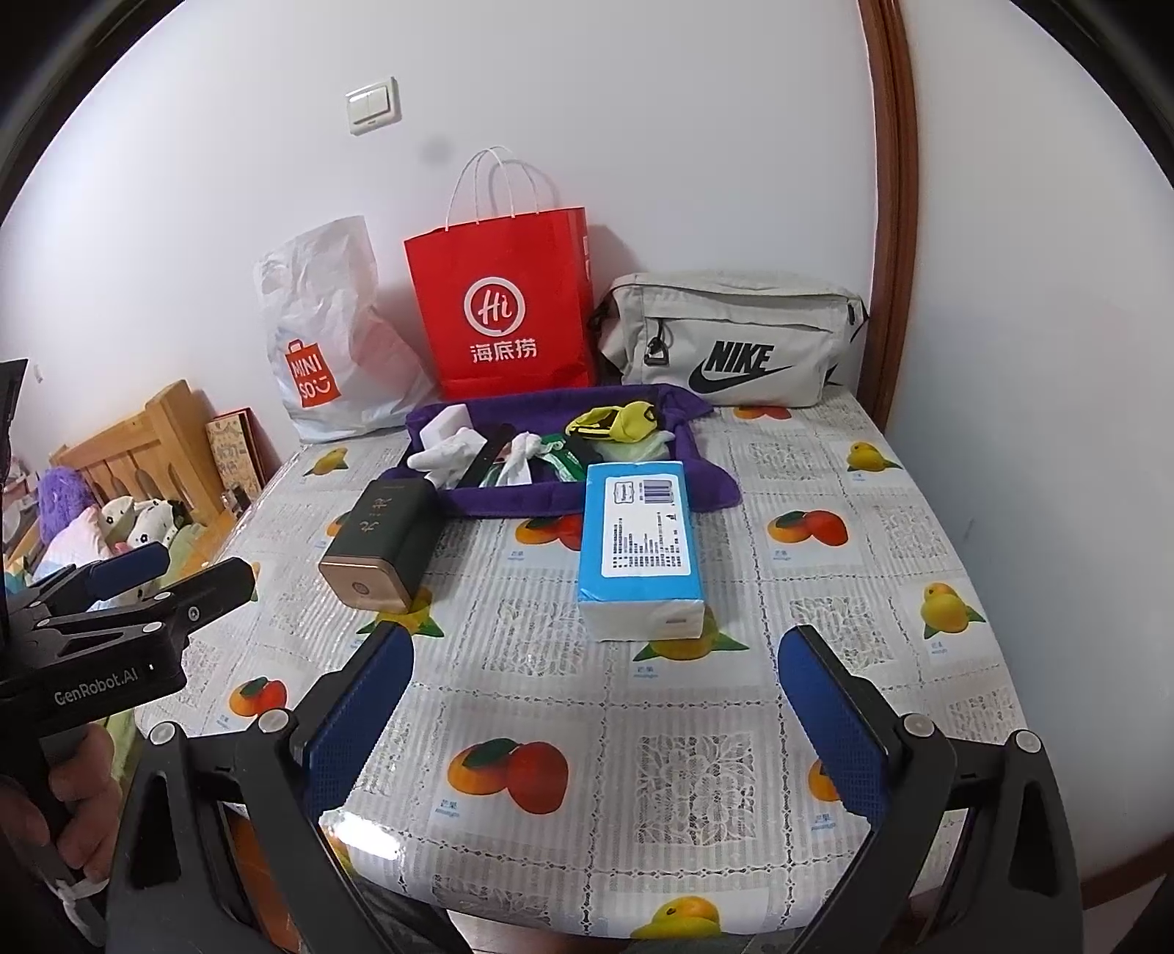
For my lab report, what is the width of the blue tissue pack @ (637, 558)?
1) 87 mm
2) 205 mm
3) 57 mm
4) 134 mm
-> 1
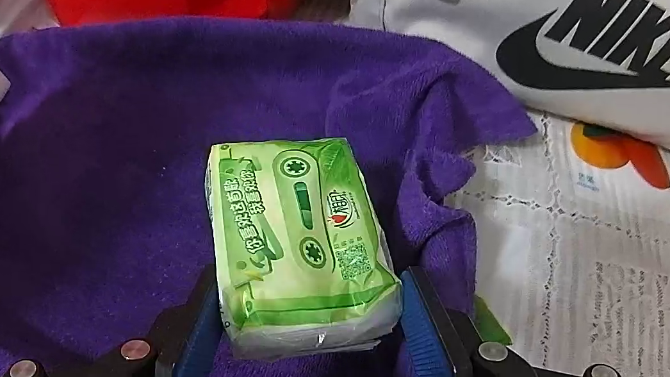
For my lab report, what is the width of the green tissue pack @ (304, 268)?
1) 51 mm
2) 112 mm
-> 1
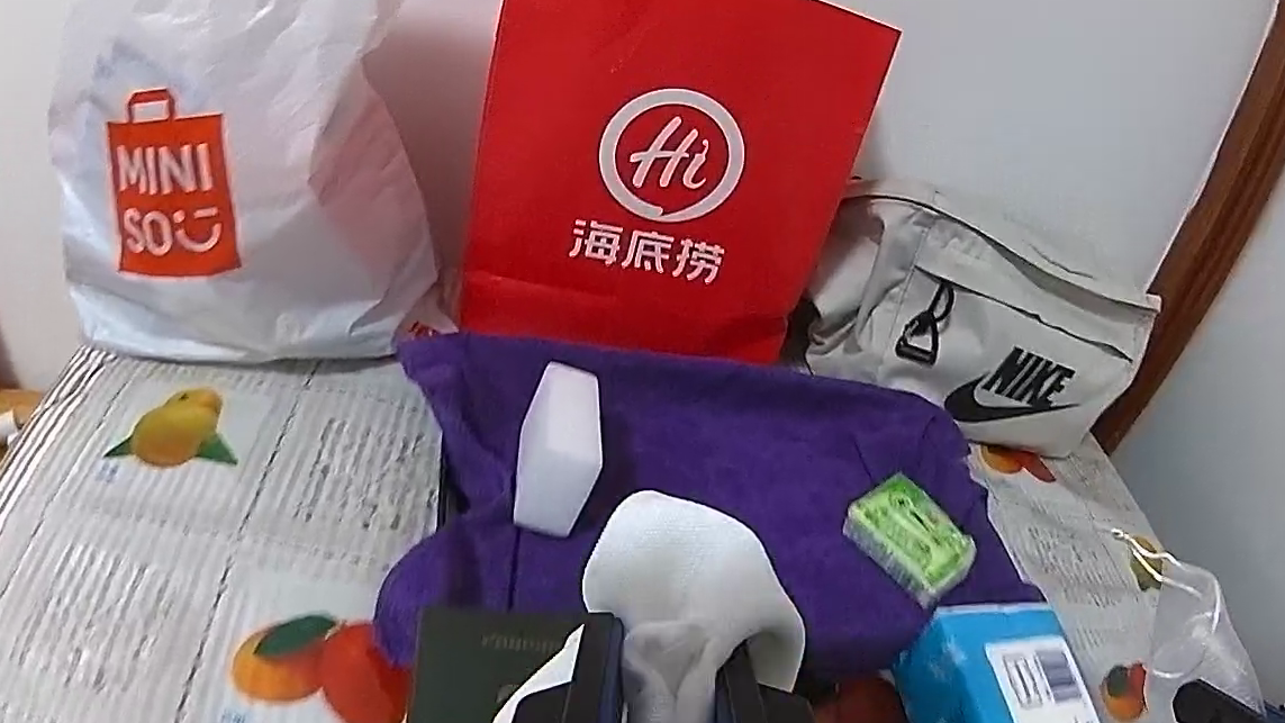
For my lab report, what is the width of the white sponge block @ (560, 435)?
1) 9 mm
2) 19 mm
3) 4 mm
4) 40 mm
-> 4
